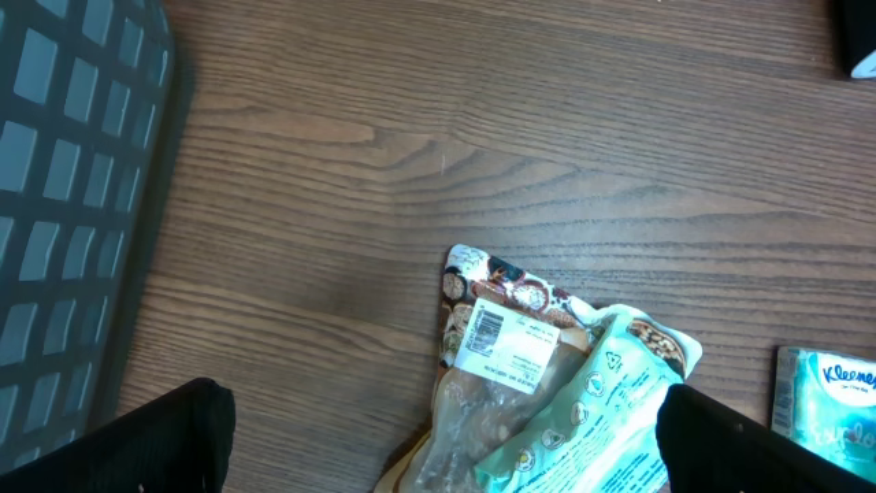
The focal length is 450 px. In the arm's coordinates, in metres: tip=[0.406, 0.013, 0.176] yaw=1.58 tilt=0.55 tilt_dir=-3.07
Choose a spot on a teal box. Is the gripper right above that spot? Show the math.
Teal box: pixel (826, 381)
Where the gripper would land: (449, 334)
Offset right in the image ≈ 0.210 m
Offset up in the image ≈ -0.025 m
Image right, in the arm's axes = (cos(yaw), sin(yaw)) = (cos(1.58), sin(1.58)) = (-0.009, 1.000)
Image up, in the arm's axes = (-sin(yaw), cos(yaw)) = (-1.000, -0.009)
Move = offset right × image right + offset up × image up = 0.210 × (-0.009, 1.000) + (-0.025) × (-1.000, -0.009) = (0.023, 0.210) m
Target = tip + move = (0.406, 0.013) + (0.023, 0.210) = (0.429, 0.223) m
Distance to move = √(0.023² + 0.210²) = 0.211 m
Lined up (within 0.02 m)? 0.211 ≥ 0.02, so no
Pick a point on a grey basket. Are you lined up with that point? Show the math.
Grey basket: pixel (86, 48)
Where the gripper would land: (449, 334)
Offset right in the image ≈ -0.156 m
Offset up in the image ≈ 0.125 m
Image right, in the arm's axes = (cos(yaw), sin(yaw)) = (cos(1.58), sin(1.58)) = (-0.009, 1.000)
Image up, in the arm's axes = (-sin(yaw), cos(yaw)) = (-1.000, -0.009)
Move = offset right × image right + offset up × image up = -0.156 × (-0.009, 1.000) + 0.125 × (-1.000, -0.009) = (-0.124, -0.157) m
Target = tip + move = (0.406, 0.013) + (-0.124, -0.157) = (0.282, -0.144) m
Distance to move = √((-0.124)² + (-0.157)²) = 0.200 m
Lined up (within 0.02 m)? 0.200 ≥ 0.02, so no
